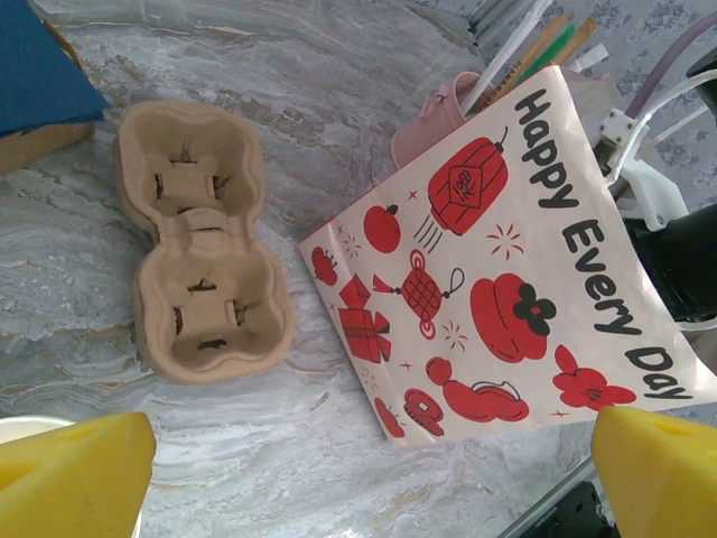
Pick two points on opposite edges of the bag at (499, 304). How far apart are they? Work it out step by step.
True size ≈ 18.1 cm
Edges: (422, 154), (561, 425)
Size in the image = √((561 - 422)² + (425 - 154)²) = 305 px
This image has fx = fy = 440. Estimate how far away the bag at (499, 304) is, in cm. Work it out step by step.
Depth = focal length × true size / size in the image = 440 × 18.1 / 305 = 26.1 cm
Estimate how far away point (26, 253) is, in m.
0.306
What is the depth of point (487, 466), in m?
0.478
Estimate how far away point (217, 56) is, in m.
0.448
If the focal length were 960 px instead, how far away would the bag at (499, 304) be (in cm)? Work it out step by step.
Depth = focal length × true size / size in the image = 960 × 18.1 / 305 = 57.0 cm
